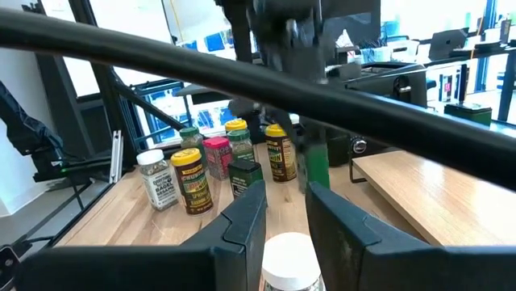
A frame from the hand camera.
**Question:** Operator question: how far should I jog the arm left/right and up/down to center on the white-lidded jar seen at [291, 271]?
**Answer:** right 0.008 m, down 0.084 m

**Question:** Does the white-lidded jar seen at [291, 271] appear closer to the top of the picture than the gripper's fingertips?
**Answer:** no

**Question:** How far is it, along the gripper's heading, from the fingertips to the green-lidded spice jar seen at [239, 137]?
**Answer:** ~0.387 m

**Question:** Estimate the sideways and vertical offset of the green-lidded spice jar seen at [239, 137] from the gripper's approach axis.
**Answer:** left 0.058 m, down 0.105 m

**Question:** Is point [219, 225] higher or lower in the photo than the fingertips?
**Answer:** lower

